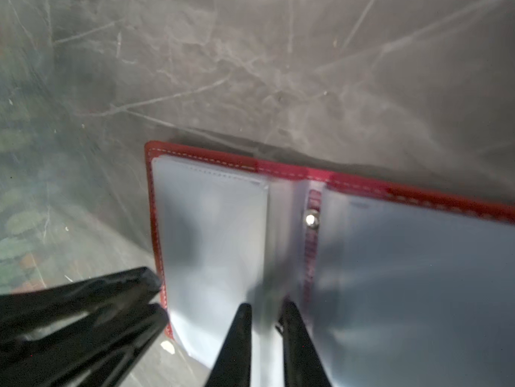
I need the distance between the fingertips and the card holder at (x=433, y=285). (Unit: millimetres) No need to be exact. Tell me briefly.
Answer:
Around 59 mm to the card holder at (x=433, y=285).
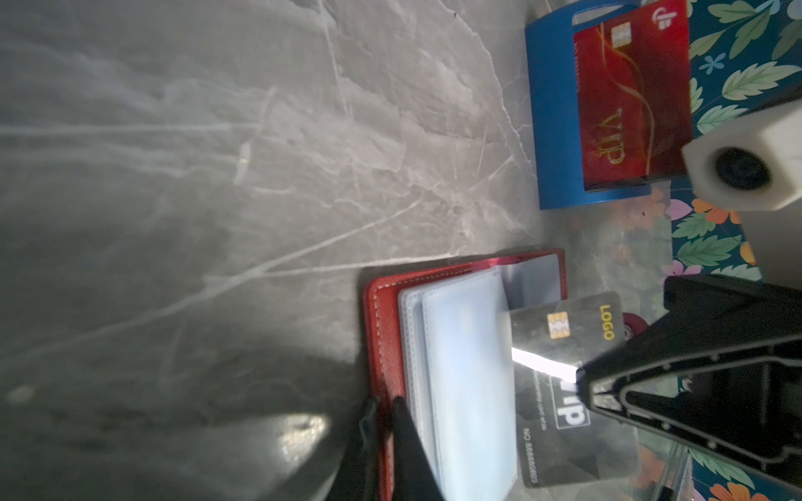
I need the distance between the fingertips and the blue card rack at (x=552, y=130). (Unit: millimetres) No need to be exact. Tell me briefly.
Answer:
Around 169 mm to the blue card rack at (x=552, y=130).
